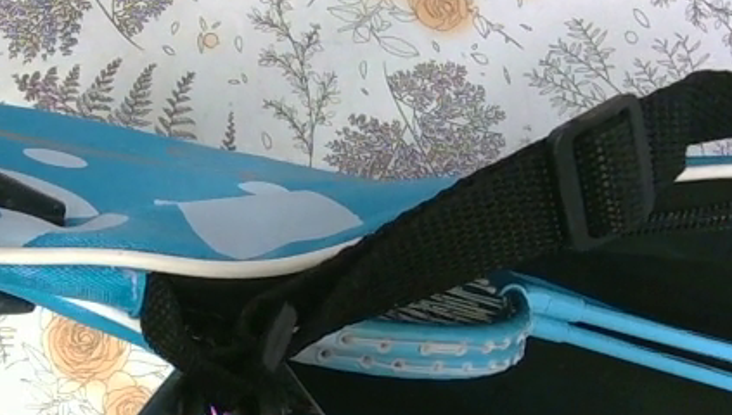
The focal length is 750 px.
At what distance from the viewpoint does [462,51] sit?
38.8 centimetres

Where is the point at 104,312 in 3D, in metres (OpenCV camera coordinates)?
(-0.047, 0.018, 0.127)

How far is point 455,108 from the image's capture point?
381 mm

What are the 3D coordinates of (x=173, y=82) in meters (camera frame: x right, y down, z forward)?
(-0.095, -0.062, 0.367)

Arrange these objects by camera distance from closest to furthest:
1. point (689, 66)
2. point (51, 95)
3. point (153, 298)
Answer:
1. point (153, 298)
2. point (51, 95)
3. point (689, 66)

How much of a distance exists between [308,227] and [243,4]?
0.268 meters

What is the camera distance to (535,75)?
15.37 inches

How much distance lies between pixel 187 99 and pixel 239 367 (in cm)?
25.6

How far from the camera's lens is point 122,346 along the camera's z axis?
13.19 inches

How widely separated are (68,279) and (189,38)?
0.894ft

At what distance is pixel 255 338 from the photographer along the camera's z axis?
0.432ft

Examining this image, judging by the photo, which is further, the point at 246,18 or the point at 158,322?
the point at 246,18

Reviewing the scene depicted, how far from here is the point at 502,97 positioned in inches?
15.18

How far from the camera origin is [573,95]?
1.280 feet

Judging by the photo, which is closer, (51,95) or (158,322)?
(158,322)

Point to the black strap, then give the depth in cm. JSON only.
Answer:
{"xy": [603, 163], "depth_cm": 12.7}

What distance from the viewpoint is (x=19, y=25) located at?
14.30 inches

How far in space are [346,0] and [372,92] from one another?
49 mm
